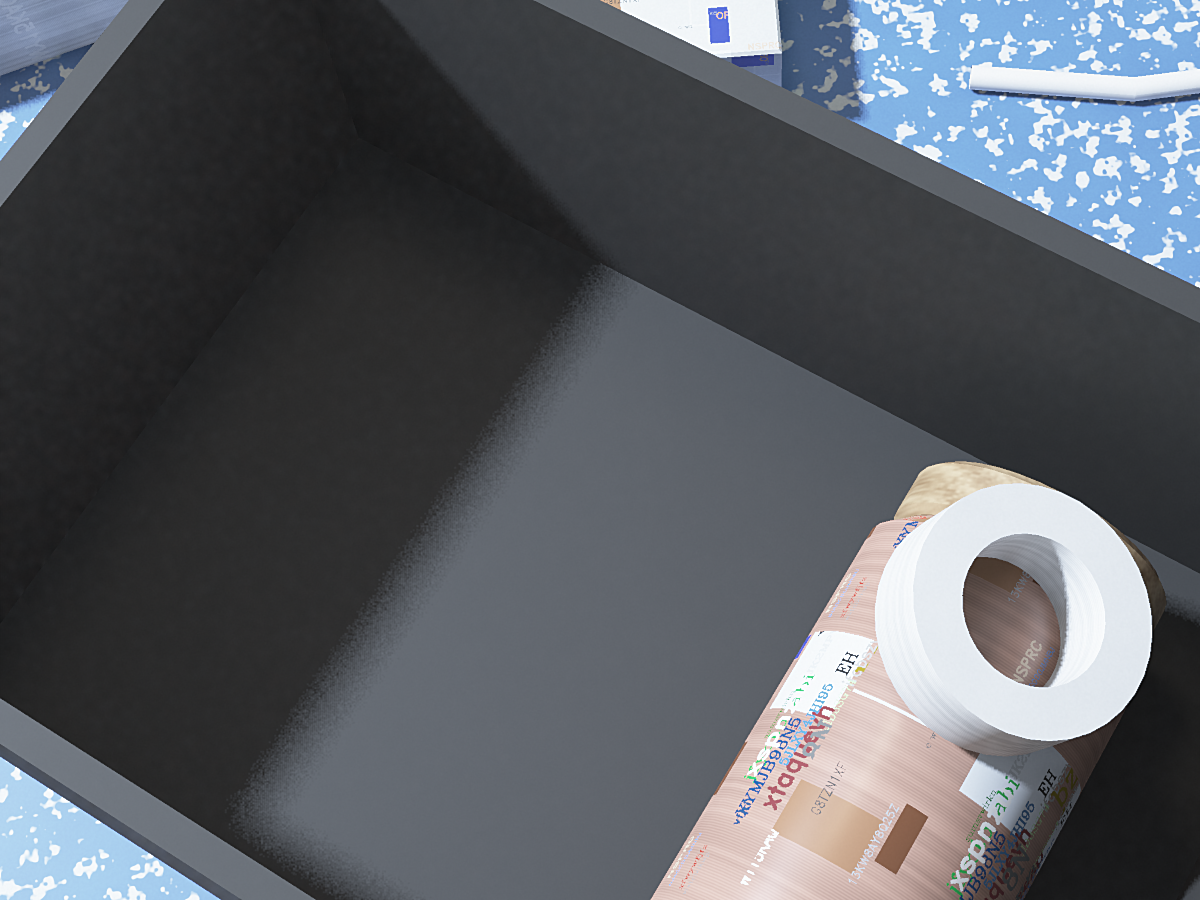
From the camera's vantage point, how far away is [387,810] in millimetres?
502

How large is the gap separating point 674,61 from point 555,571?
14.3 cm

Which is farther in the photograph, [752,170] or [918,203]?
[752,170]

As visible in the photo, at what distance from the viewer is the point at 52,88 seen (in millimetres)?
593

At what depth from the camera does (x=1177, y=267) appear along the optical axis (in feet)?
1.791

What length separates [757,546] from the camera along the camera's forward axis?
0.521 meters

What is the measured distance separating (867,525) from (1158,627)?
76 millimetres

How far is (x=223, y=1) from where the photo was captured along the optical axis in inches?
18.82

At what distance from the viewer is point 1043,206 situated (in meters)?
0.556

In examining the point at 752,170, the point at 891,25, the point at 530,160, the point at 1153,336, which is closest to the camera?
the point at 1153,336

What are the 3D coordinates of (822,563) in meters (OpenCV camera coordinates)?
(0.056, 0.029, 0.518)

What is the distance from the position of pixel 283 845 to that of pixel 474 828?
0.154 feet

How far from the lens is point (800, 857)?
42.2 cm

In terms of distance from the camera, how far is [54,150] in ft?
1.465

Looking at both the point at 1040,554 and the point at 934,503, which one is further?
the point at 934,503

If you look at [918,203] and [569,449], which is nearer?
[918,203]

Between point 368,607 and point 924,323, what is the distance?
0.158 meters

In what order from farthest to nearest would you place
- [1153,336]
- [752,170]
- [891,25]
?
1. [891,25]
2. [752,170]
3. [1153,336]

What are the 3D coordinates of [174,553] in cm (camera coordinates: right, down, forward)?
(-11.0, 2.7, 53.2)

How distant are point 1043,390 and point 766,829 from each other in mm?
123

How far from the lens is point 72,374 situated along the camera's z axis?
499 millimetres

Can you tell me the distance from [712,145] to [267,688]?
0.582ft

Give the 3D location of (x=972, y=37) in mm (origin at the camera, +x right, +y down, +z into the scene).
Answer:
(105, -116, 577)
